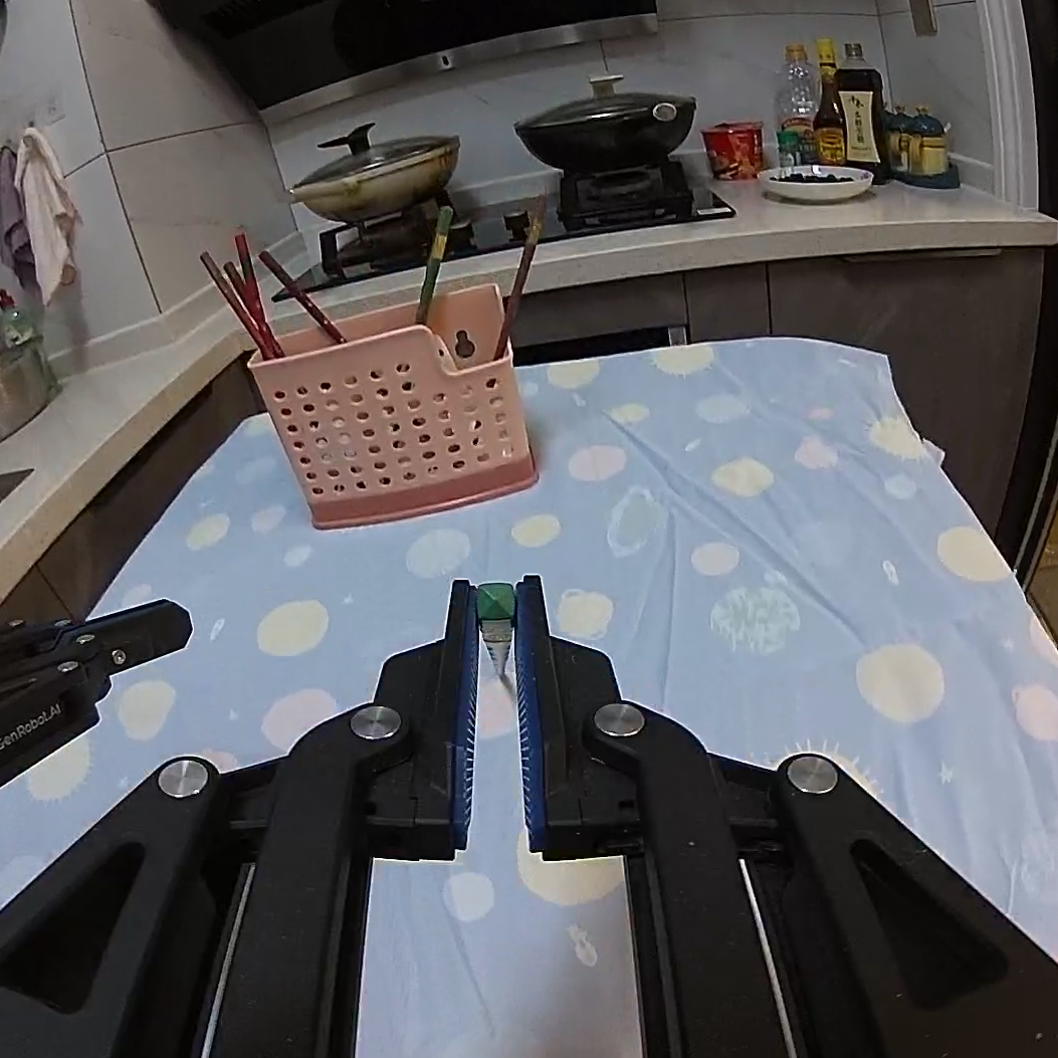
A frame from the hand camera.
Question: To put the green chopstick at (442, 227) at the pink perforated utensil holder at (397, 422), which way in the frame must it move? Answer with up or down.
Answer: down

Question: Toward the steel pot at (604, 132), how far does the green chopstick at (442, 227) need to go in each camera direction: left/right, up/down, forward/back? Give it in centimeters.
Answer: right 20.3, up 32.9, forward 43.8

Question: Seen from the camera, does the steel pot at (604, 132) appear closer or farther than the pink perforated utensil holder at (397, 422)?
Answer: farther

